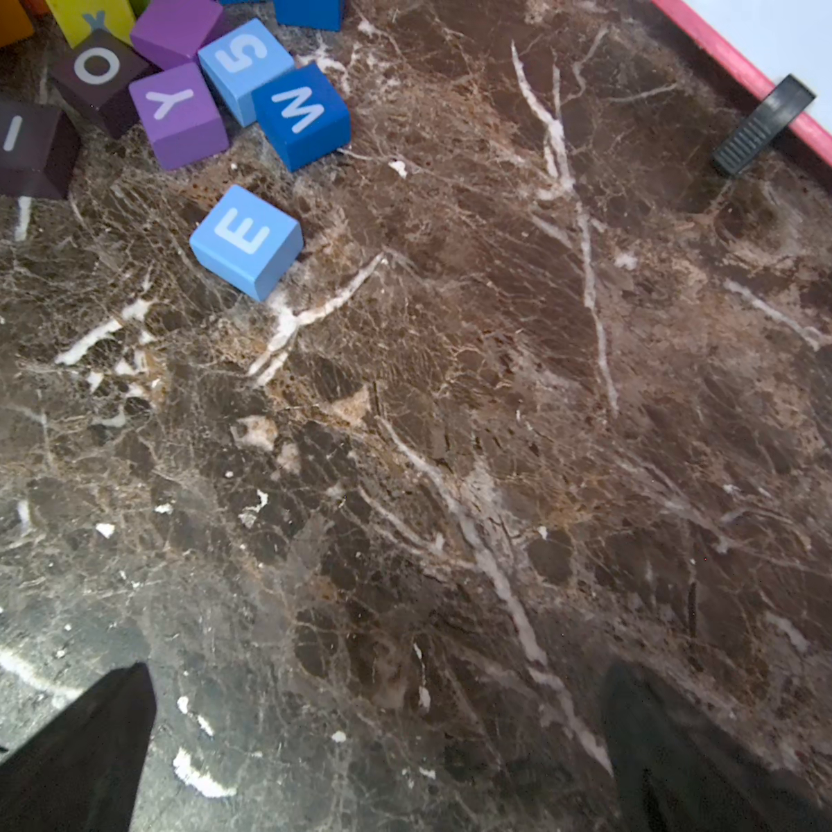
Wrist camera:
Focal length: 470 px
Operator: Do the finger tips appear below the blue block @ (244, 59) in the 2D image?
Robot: yes
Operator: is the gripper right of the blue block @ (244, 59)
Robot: yes
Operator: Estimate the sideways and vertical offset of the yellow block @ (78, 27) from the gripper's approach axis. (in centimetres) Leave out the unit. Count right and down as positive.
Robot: -12.3, -14.0
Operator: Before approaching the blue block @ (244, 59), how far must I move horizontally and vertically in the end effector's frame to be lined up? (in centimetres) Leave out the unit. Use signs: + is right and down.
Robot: -5.4, -12.9
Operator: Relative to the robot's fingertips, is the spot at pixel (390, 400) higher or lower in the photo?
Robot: higher
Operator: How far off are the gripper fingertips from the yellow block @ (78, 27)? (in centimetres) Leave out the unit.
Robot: 25.8
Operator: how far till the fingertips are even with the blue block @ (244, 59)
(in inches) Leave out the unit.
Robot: 6.8
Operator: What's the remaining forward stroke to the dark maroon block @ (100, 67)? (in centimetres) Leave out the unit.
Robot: 16.8
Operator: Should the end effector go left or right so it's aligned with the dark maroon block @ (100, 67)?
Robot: left
